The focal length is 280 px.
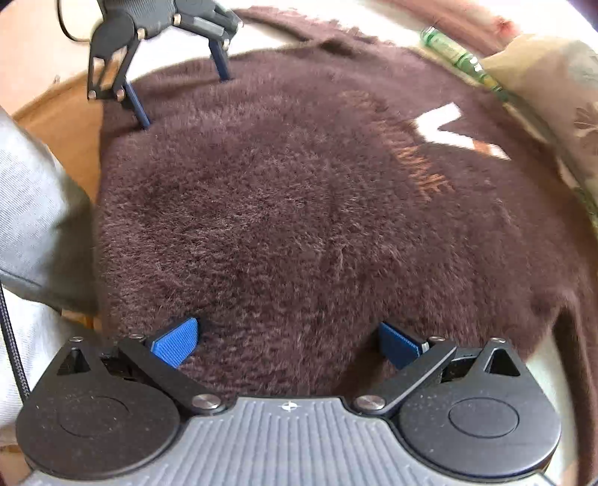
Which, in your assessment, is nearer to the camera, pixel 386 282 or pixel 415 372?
pixel 415 372

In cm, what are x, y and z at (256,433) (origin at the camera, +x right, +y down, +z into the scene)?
(-0.6, 3.5, 4.5)

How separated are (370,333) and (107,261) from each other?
0.155 meters

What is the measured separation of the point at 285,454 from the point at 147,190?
173mm

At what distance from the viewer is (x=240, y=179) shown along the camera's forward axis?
16.8cm

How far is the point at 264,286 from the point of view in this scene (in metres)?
0.137

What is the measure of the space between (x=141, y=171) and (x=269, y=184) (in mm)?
94

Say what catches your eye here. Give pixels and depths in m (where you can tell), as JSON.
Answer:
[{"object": "pillow", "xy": [553, 82]}, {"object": "green bottle", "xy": [464, 60], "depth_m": 0.354}]

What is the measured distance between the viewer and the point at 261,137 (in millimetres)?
187

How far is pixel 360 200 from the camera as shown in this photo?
0.536ft

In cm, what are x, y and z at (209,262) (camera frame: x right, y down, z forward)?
(-4.2, 0.5, 14.3)

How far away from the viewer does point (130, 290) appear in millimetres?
134

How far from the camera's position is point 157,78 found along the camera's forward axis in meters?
0.239

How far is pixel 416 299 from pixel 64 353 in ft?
0.526

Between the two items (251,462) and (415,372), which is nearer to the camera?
(251,462)

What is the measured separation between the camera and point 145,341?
0.084m

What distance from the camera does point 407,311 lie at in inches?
5.33

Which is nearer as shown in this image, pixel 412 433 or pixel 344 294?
pixel 412 433
